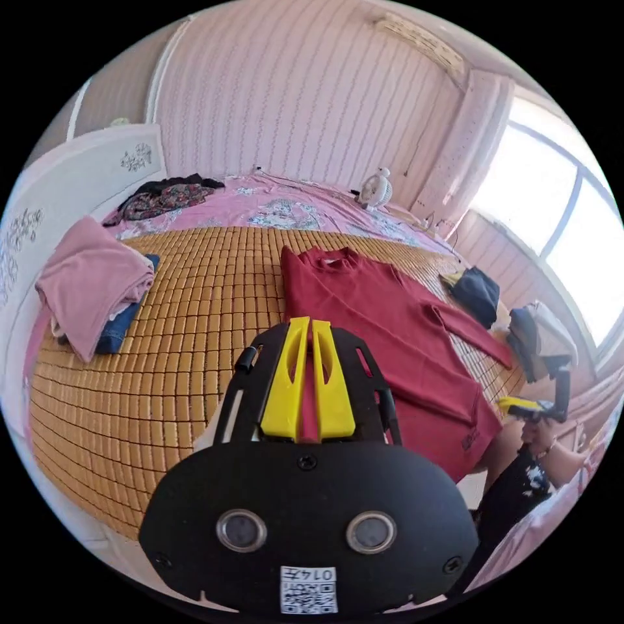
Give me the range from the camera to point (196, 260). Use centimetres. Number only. 37.8
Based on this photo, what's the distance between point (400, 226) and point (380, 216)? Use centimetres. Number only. 13.5
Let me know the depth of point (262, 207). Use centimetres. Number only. 66.6
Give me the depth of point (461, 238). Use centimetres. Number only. 123.7
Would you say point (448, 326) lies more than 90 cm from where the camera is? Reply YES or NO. NO
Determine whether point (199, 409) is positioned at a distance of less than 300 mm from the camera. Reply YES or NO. YES
